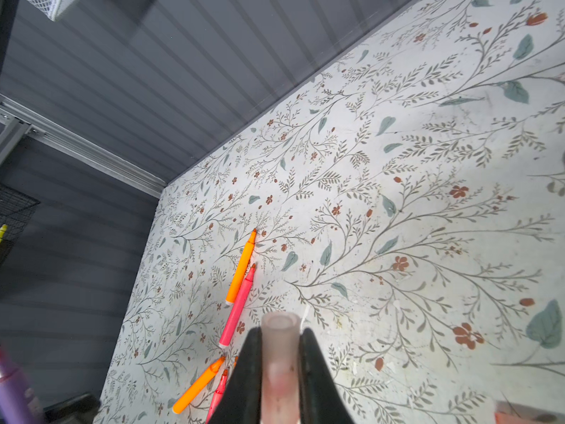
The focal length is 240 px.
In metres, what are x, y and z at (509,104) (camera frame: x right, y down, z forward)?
(0.233, -0.103, 0.241)

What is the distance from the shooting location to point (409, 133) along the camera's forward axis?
0.30 metres

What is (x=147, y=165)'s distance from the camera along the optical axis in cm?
79.2

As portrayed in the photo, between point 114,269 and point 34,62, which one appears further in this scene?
point 114,269

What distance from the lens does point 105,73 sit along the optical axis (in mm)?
533

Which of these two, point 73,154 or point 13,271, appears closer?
point 13,271

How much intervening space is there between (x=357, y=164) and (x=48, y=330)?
2.475 feet

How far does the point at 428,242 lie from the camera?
0.24m

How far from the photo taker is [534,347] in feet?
0.57

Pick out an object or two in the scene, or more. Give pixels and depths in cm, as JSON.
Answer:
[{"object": "stubby translucent pinkish cap", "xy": [280, 370], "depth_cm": 8.1}]

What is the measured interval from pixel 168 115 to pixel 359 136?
0.52m

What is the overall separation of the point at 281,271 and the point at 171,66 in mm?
485

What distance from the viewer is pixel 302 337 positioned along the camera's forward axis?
85 mm

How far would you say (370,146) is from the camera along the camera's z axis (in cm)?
33.2

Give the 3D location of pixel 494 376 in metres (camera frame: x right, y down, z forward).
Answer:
(0.160, 0.116, 0.182)

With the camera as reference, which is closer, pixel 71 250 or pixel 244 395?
pixel 244 395

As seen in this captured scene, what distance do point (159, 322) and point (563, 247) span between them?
0.61m

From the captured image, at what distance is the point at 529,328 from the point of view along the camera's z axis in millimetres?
179
